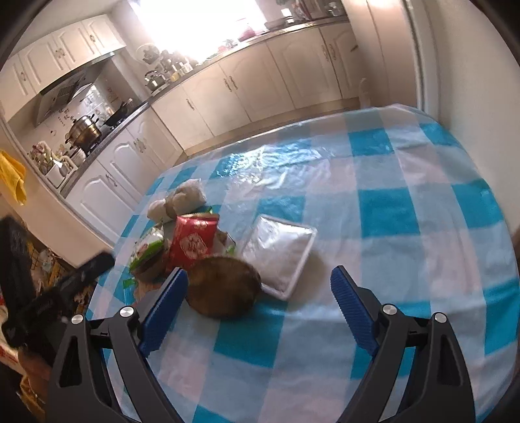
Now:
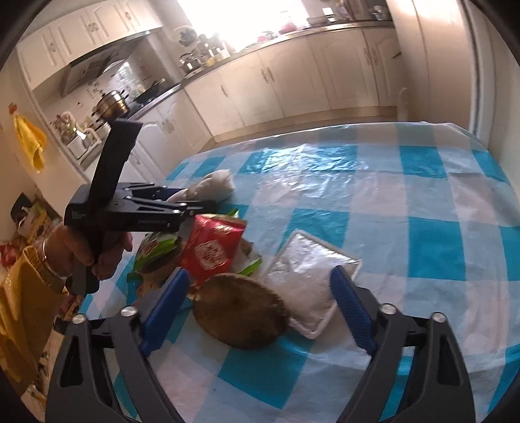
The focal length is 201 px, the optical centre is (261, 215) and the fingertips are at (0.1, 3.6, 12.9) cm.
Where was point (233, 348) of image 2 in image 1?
[222, 321]
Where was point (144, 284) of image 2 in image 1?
[139, 287]
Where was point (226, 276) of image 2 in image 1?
[206, 257]
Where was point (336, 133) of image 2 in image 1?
[292, 131]
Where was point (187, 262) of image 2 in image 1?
[174, 255]
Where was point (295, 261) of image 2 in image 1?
[263, 239]
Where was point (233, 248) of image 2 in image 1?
[211, 238]
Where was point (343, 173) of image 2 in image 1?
[298, 165]
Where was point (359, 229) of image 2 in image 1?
[315, 206]
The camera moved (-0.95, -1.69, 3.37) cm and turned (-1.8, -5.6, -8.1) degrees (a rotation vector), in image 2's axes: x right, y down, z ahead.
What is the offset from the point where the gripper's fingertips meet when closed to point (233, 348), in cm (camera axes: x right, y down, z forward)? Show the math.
Match in image 1: (222, 321)
Lens distortion: too large to triangulate
Depth by eye: about 12.6 cm
Right of the camera: about -2.2 cm
Down from the camera: about 10.0 cm
Offset = (right, down, depth) - fingertips = (-2.2, 10.0, 12.6) - (0.1, 3.6, 12.9) = (-2.3, 6.4, -0.3) cm
Would the fingertips close on that exact spot? no
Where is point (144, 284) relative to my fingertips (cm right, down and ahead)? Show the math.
Match in image 1: (139, 287)
Lens distortion: too large to triangulate
Depth by eye: about 18.9 cm
Right of the camera: about -13.3 cm
Down from the camera: about 7.8 cm
Offset = (right, down, depth) - fingertips = (-13.3, 7.8, 18.9) - (0.1, 3.6, 12.9) = (-13.4, 4.2, 6.0) cm
Would the fingertips close on that exact spot? no
